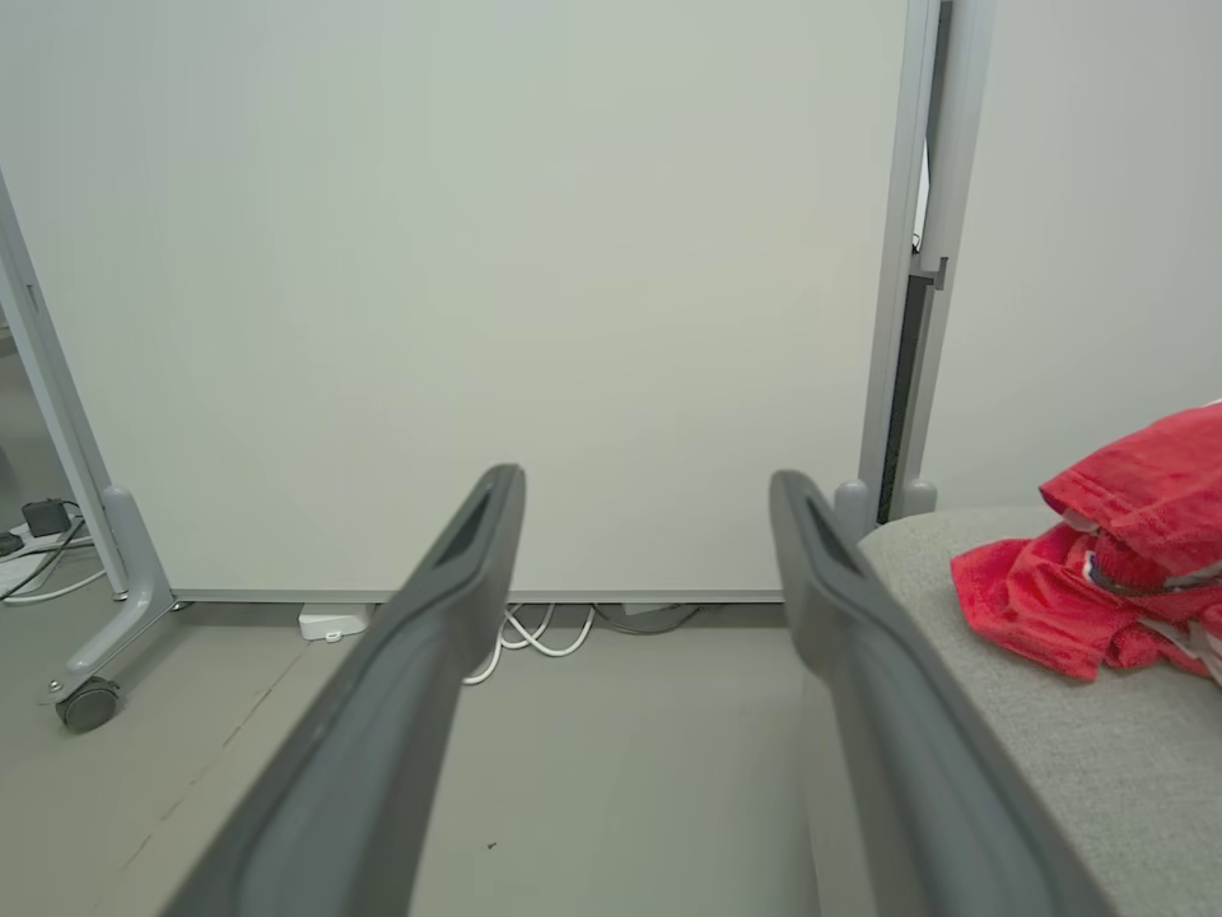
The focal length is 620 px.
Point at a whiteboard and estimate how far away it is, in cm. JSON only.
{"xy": [444, 237], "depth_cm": 65.7}
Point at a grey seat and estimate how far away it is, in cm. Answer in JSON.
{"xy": [1197, 825], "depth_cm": 22.7}
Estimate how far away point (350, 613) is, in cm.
88.5
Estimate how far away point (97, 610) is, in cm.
95.8
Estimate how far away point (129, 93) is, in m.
0.61
